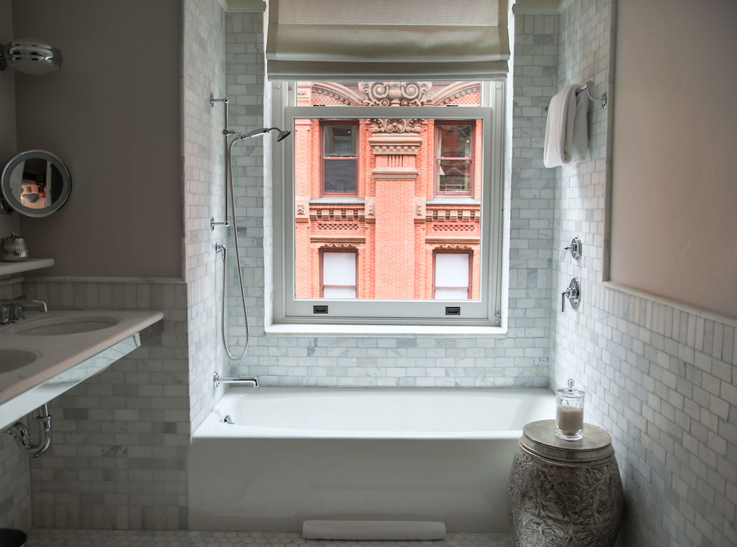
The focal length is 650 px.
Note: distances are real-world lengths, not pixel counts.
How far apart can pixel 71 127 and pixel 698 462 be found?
2.78 m

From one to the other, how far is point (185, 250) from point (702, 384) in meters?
2.10

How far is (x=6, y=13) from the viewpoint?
9.16 ft

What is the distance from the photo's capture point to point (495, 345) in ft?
12.1

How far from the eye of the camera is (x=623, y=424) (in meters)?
2.65

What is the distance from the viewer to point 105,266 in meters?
2.93

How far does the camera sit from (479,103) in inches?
152

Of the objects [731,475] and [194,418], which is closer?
[731,475]

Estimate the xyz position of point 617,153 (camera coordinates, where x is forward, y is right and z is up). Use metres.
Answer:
(2.72, 1.04, 0.50)

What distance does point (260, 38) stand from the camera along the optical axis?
3613mm

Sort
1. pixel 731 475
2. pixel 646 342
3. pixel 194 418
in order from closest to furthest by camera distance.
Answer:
pixel 731 475, pixel 646 342, pixel 194 418

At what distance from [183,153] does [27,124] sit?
2.29 feet

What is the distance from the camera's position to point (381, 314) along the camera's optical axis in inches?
155

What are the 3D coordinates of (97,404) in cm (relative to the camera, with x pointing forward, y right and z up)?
(297, -124, -60)

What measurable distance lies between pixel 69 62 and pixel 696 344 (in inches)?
108

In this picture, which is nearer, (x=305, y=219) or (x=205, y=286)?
(x=205, y=286)

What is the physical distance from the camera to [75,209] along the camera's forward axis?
2902mm

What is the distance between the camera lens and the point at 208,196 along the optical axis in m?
3.25

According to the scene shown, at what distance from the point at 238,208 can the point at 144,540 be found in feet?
5.74

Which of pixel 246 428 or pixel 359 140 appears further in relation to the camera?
pixel 359 140

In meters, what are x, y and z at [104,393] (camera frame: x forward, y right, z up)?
(2.97, -1.20, -0.55)

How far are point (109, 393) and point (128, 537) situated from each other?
66cm

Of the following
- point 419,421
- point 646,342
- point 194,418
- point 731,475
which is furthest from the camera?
point 419,421
